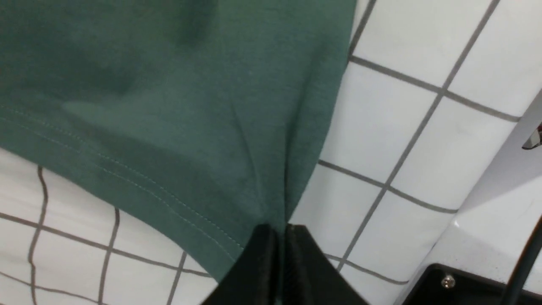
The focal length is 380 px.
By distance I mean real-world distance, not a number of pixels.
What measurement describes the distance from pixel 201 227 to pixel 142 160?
4.2 cm

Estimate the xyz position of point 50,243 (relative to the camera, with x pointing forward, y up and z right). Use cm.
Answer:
(21.2, -4.8, -12.2)

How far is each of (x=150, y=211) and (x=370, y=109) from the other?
113 mm

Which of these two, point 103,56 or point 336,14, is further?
point 103,56

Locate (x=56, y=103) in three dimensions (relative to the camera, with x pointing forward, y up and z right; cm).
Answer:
(17.4, 2.4, -9.8)

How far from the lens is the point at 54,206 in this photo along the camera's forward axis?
200mm

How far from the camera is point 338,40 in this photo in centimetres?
14.1

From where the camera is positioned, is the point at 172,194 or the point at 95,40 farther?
the point at 172,194

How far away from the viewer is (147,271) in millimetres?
213

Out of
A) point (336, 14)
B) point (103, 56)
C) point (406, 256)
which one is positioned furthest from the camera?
point (406, 256)

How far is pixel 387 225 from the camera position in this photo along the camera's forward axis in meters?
0.180

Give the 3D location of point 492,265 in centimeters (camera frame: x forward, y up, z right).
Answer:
(20.0, -5.6, 11.4)

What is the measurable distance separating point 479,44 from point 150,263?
18.8 cm

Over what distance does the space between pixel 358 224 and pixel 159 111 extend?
104 mm

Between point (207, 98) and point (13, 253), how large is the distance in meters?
0.156

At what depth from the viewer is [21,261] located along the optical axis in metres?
0.221

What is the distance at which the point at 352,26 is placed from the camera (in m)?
0.141

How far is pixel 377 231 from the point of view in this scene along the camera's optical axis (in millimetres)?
181

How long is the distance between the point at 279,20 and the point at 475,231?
0.142m

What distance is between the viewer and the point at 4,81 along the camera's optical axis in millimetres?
171

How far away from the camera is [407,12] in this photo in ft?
0.448

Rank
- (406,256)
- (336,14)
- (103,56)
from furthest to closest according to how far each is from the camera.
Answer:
(406,256) > (103,56) > (336,14)

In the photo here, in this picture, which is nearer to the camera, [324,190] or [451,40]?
[451,40]
